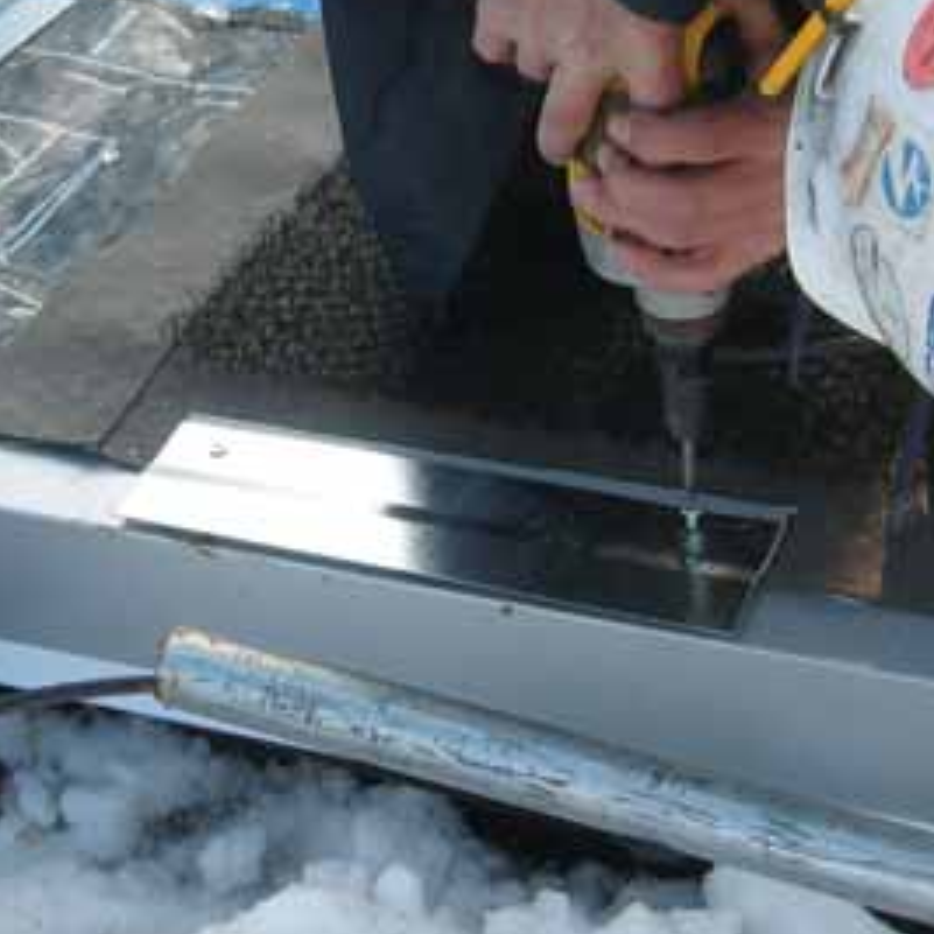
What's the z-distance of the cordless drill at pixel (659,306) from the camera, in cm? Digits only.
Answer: 117.2
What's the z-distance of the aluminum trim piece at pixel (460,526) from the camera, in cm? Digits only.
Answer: 124.3
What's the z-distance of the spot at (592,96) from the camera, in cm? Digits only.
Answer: 114.2
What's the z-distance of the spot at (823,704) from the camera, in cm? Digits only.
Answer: 118.3
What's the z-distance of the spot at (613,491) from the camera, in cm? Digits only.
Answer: 124.9
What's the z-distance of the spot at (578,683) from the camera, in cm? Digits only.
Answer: 122.7
